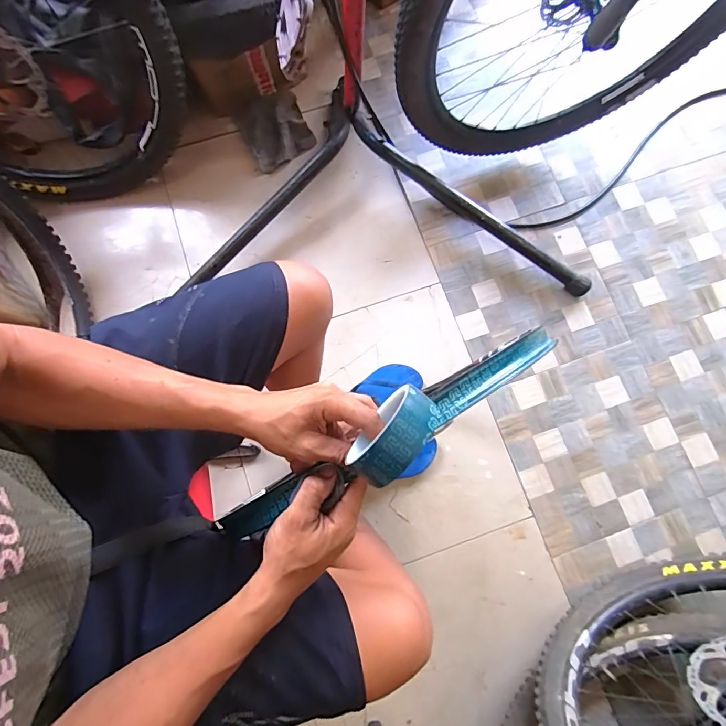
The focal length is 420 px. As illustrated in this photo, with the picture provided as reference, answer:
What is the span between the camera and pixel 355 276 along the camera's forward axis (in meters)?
1.064

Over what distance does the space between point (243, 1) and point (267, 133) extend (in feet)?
0.984

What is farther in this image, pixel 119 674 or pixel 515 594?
pixel 515 594

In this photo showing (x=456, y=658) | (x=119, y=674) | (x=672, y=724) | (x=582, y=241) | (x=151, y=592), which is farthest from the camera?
(x=582, y=241)

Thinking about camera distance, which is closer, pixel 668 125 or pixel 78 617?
pixel 78 617

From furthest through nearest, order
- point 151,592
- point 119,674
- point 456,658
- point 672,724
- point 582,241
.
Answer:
point 582,241
point 456,658
point 672,724
point 151,592
point 119,674

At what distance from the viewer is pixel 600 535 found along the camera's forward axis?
95.8 centimetres

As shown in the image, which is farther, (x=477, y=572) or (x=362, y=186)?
(x=362, y=186)

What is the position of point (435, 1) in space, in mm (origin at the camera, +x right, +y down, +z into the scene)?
(109, -544, 632)

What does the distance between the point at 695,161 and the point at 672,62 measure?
34.1 centimetres

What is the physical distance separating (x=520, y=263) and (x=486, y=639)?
2.887ft

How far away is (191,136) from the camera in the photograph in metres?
1.130

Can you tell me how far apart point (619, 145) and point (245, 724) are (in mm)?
1420

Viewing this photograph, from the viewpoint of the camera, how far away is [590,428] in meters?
1.004

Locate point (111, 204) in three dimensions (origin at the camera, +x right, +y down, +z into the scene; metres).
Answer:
(-0.648, -0.409, 1.081)

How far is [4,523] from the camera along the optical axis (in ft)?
0.878

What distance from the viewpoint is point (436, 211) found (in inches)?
43.10

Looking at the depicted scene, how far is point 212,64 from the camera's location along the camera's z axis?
95.5 centimetres

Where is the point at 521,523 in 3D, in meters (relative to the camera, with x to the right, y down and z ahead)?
(0.361, 0.366, 0.958)

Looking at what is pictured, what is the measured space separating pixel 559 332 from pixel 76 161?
138.9 cm

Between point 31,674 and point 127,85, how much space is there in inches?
42.70

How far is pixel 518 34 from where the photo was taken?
0.782 m

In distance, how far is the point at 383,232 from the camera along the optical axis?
1093 mm
